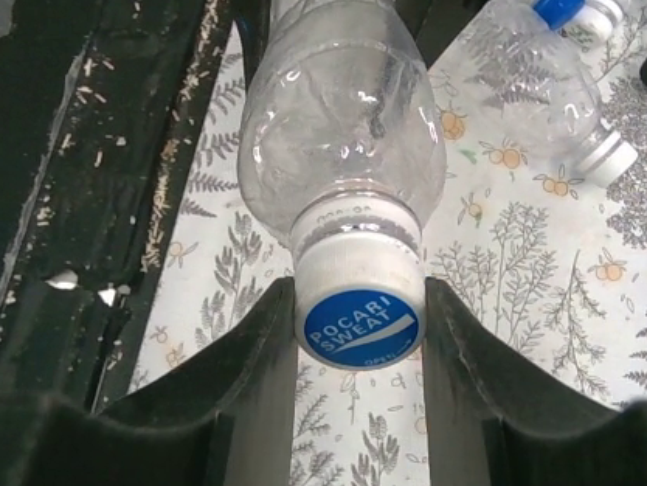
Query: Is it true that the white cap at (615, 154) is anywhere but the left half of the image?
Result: Yes.
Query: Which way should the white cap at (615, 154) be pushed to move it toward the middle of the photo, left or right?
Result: Left.
